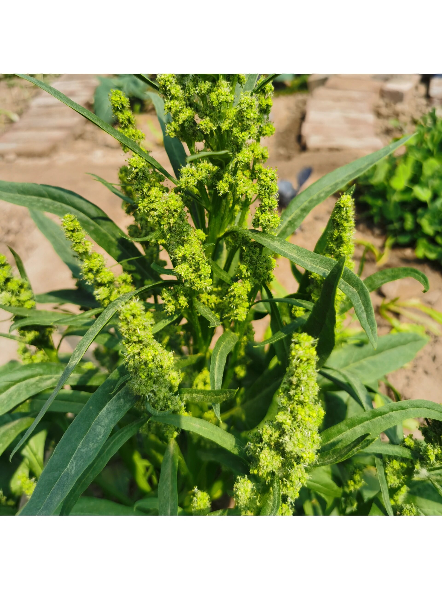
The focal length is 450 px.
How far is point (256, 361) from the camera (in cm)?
56.6
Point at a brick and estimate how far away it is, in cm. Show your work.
Pixel: (344, 143)
Edges: (305, 142), (383, 144)
Size in pixels = sqrt((383 - 305)^2 + (144 - 142)^2) = 78 px
Actual size: about 19.4 cm
Distance from the camera = focal length * actual size / size in pixels = 450 * 19.4 / 78 = 111.9 cm
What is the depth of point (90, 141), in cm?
121.4
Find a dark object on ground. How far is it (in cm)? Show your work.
Pixel: (289, 188)
Edges: (278, 204), (309, 168)
Size in pixels = sqrt((309 - 278)^2 + (204 - 168)^2) = 48 px
Actual size: about 10.7 cm
Distance from the camera = focal length * actual size / size in pixels = 450 * 10.7 / 48 = 100.3 cm
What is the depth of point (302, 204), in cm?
45.9
